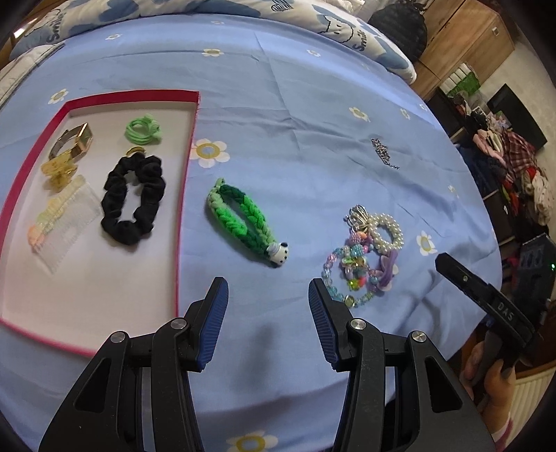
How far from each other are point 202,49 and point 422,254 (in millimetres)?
554

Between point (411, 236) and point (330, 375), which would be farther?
point (411, 236)

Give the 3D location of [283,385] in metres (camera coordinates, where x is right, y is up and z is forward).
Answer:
(0.012, -0.123, 0.135)

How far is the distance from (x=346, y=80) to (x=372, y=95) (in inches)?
3.48

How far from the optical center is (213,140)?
8.89 inches

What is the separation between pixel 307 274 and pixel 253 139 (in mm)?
168

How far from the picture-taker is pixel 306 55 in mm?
450

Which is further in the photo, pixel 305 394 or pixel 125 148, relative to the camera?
pixel 125 148

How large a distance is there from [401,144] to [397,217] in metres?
0.244

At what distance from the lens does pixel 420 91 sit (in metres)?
1.350

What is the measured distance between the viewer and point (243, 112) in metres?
0.262

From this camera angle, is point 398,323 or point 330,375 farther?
point 398,323

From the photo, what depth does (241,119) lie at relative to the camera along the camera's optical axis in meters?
0.254

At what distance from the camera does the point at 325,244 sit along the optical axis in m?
0.209

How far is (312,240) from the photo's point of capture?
0.207 m

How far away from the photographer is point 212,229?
0.180m

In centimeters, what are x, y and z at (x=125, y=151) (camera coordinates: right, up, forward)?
(-15.5, 8.4, 18.6)

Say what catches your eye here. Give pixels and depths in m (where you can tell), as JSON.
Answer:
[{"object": "bed", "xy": [295, 104], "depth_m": 0.306}, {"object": "shiny gold metal watch", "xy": [79, 143]}, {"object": "soft black fabric scrunchie", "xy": [134, 198], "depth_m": 0.169}, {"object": "chunky braided green yarn band", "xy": [240, 219]}, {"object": "red cardboard tray", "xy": [193, 132]}]
